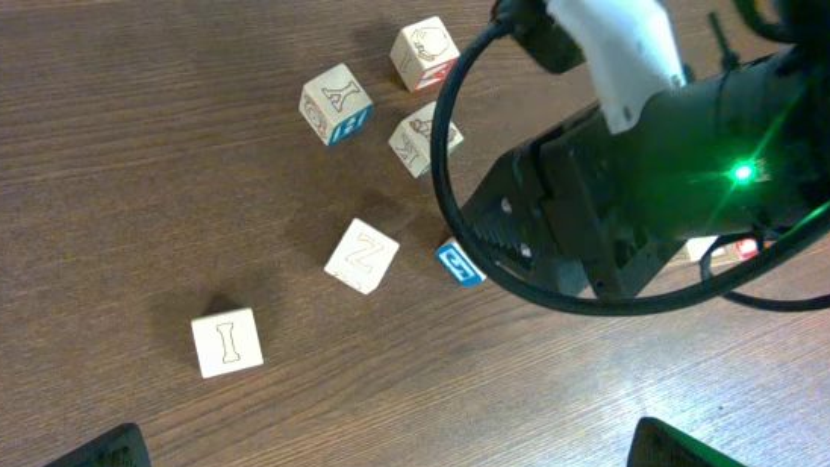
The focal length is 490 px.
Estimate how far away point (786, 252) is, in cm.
14.8
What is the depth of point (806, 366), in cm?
38.4
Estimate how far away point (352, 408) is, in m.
0.289
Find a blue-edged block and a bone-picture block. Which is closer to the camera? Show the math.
Blue-edged block: pixel (446, 252), depth: about 30.6 cm
Bone-picture block: pixel (224, 332), depth: about 25.0 cm
Depths: 25.0 < 30.6
Answer: bone-picture block
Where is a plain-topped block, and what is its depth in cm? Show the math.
Position in the image: (426, 52)
Edge pixels: (397, 68), (451, 39)
Size in the image = sqrt((451 - 397)^2 + (68 - 39)^2) = 61 px
Actual size: about 3.9 cm
Depth = focal length * actual size / size in the image = 490 * 3.9 / 61 = 31.3 cm
